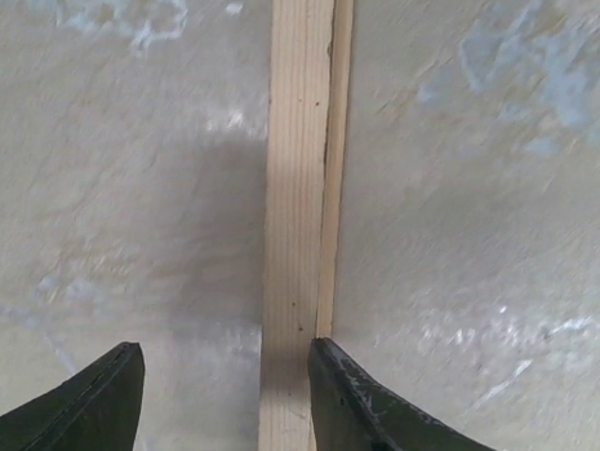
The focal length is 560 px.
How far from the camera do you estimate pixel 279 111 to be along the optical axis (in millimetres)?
155

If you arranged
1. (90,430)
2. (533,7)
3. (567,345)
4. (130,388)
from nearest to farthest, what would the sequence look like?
1. (90,430)
2. (130,388)
3. (533,7)
4. (567,345)

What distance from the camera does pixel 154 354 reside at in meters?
0.174

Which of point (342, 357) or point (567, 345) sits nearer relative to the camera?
point (342, 357)

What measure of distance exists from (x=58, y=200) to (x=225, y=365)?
0.073 metres

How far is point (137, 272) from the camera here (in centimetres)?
16.8

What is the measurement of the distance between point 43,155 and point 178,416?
9.4 centimetres

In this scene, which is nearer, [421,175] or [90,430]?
[90,430]

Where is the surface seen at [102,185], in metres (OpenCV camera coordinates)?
(-0.059, -0.012, 0.162)

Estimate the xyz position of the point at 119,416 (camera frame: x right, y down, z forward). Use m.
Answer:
(-0.037, 0.039, 0.109)

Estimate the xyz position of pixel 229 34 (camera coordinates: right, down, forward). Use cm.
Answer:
(-2.0, -5.1, 15.1)

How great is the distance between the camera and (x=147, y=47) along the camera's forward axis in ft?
0.501

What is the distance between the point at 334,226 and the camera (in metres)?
0.162

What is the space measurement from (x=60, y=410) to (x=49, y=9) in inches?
4.50

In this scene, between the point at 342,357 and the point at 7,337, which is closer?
the point at 342,357

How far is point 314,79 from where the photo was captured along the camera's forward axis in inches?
6.03

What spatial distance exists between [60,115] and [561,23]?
0.137m

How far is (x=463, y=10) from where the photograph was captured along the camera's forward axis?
0.484 feet

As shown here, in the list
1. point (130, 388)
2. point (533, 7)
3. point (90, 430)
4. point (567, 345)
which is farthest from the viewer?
point (567, 345)

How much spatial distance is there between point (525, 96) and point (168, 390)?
5.40 inches

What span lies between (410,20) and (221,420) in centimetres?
13.3

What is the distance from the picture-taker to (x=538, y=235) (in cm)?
16.0

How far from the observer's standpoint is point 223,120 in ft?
0.513
